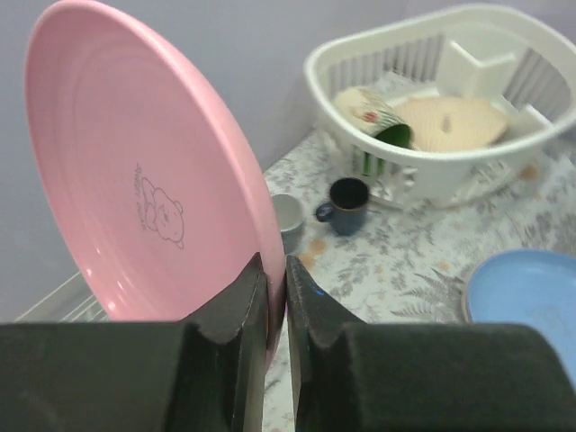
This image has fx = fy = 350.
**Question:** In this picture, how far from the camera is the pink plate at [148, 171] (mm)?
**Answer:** Its depth is about 188 millimetres.

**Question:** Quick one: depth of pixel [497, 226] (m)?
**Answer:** Approximately 0.558 metres.

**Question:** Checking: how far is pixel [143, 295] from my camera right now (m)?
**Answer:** 0.239 metres.

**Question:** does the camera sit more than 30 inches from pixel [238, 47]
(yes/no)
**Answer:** no

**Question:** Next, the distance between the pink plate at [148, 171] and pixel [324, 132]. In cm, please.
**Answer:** About 46.2 centimetres apart.

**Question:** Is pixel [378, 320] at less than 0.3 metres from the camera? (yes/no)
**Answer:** no

